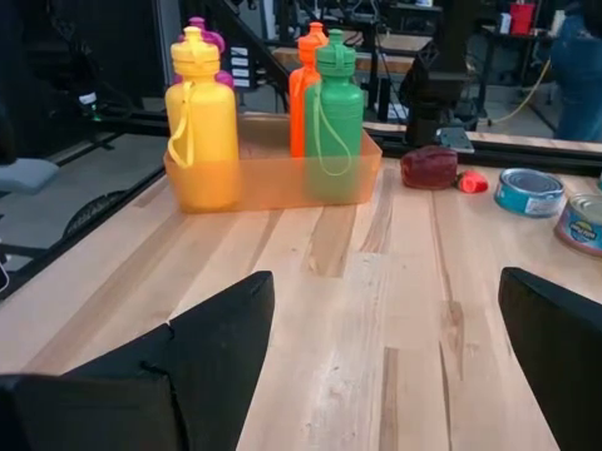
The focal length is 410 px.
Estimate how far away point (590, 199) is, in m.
0.473
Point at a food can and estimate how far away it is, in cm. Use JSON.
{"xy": [598, 227], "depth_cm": 43.7}
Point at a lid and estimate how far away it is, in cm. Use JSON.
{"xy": [336, 55], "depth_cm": 46.0}
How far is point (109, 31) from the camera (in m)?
2.918
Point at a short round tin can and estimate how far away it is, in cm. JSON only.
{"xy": [528, 194], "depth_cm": 51.5}
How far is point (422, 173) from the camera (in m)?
0.564
